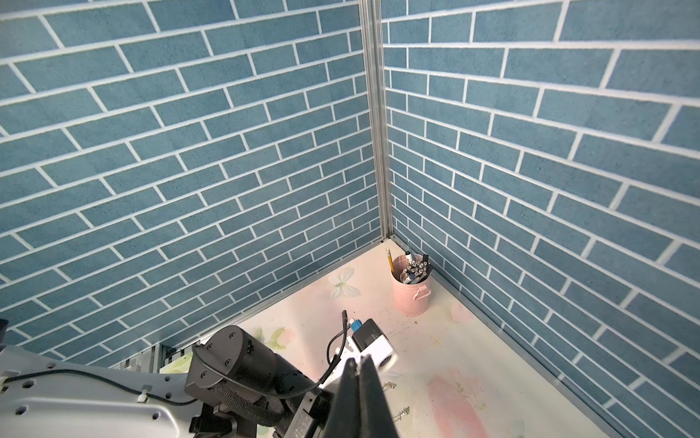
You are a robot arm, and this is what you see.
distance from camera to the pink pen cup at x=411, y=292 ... 556 millimetres
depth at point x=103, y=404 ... 211 millimetres
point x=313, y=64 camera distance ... 527 millimetres
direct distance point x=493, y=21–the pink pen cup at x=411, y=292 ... 463 millimetres
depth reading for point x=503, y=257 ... 489 millimetres
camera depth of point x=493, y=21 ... 345 millimetres
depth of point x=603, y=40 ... 262 millimetres
